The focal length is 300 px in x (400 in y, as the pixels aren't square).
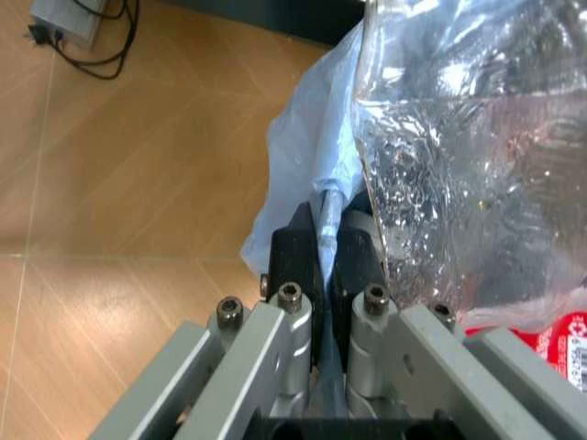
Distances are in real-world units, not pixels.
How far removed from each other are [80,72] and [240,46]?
1.502 feet

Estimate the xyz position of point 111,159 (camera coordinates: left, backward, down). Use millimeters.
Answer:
(480, -786, -126)

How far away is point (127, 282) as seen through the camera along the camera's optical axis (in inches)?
29.53

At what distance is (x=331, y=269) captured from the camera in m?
0.093

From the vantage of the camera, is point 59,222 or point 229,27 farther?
point 229,27

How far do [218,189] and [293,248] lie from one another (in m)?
0.795

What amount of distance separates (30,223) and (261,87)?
67.6 centimetres

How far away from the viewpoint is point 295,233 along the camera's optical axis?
0.101 metres

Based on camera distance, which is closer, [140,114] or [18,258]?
[18,258]

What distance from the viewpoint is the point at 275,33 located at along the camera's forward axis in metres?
0.999

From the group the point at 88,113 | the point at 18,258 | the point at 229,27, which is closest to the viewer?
the point at 18,258

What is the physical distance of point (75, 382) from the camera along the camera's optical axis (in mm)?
687

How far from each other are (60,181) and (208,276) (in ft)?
1.354

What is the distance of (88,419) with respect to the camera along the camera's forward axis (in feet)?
2.242

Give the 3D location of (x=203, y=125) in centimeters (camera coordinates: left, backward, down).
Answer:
(26.0, -87.6, -21.8)

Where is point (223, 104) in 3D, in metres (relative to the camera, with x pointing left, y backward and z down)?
(0.207, -0.906, -0.273)

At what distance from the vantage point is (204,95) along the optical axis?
2.927 feet

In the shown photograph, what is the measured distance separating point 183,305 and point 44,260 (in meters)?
0.335

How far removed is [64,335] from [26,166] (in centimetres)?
33.0

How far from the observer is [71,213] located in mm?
739

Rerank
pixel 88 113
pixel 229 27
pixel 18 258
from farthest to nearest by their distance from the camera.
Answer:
pixel 229 27 → pixel 88 113 → pixel 18 258

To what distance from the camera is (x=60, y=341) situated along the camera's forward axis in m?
0.690

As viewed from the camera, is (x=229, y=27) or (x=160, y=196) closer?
(x=160, y=196)
